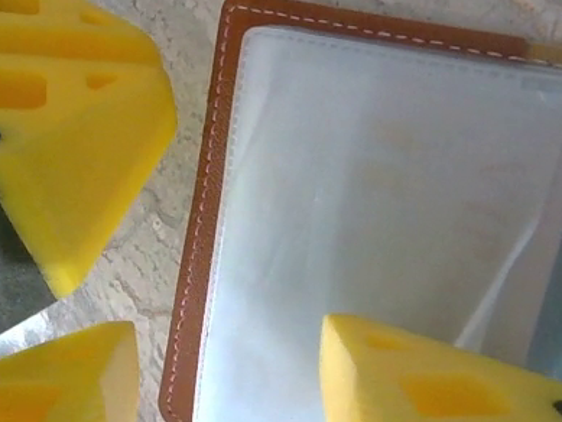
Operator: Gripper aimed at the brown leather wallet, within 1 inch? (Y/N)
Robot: N
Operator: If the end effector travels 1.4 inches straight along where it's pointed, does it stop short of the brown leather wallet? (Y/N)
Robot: Y
